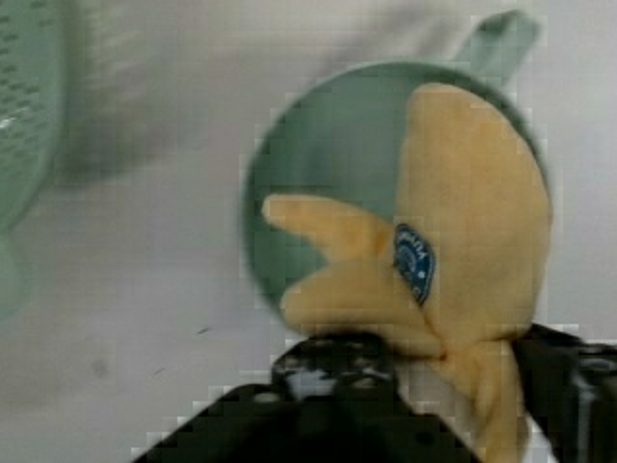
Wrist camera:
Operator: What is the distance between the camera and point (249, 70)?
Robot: Looks like 0.332m.
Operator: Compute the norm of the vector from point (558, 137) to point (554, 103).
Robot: Straight line: 0.020m.
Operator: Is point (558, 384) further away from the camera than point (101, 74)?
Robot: no
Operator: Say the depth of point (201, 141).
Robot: Roughly 0.324m.
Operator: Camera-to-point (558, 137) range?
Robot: The depth is 0.322m.
